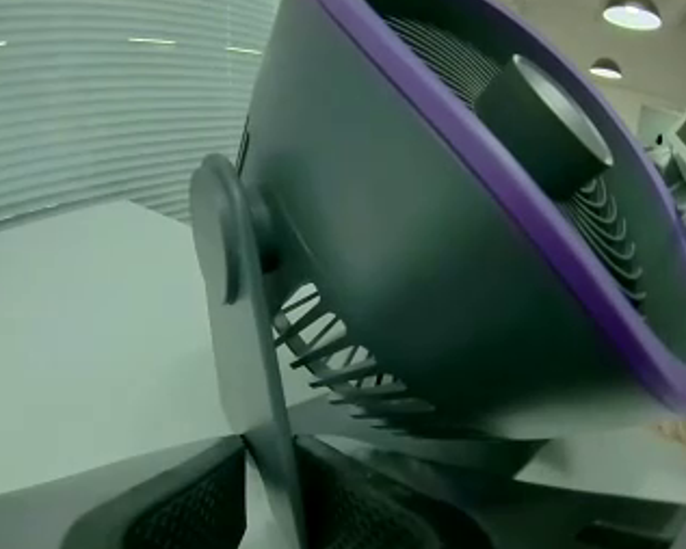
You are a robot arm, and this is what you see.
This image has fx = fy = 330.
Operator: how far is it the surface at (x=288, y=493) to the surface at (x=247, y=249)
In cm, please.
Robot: 7.4 centimetres
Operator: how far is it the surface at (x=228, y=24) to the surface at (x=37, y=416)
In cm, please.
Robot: 83.2 centimetres
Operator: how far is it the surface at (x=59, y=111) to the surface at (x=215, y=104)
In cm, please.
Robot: 34.8 centimetres
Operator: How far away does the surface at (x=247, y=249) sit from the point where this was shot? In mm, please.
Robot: 77 millimetres
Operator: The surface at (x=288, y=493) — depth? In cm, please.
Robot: 8.7 centimetres
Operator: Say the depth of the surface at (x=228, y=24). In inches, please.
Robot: 24.4 inches
